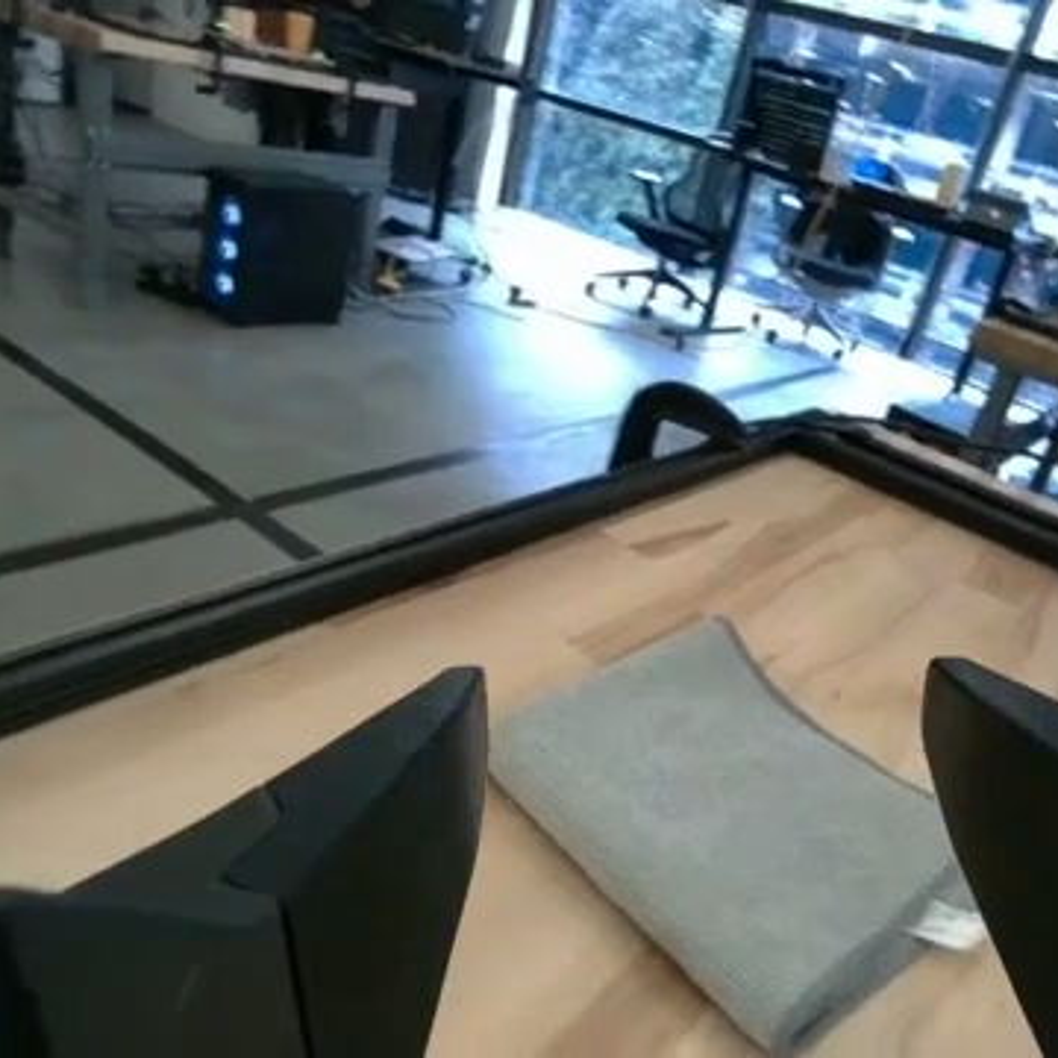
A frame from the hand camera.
Would you say the grey cloth is wider than 30 cm? (Y/N)
N.

How far away from the viewer does the grey cloth sit? (in cm)
33.9 cm.

